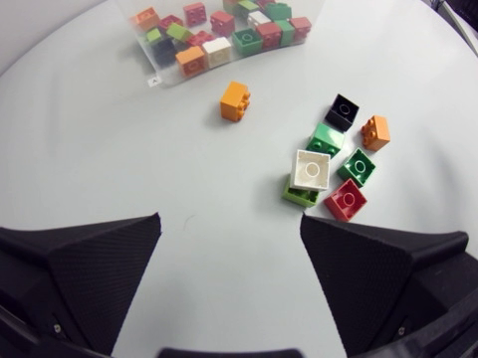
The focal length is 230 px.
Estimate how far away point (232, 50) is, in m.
0.262
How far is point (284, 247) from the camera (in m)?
0.205
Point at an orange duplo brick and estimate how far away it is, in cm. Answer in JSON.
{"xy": [233, 103], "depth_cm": 22.6}
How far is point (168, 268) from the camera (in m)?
0.201
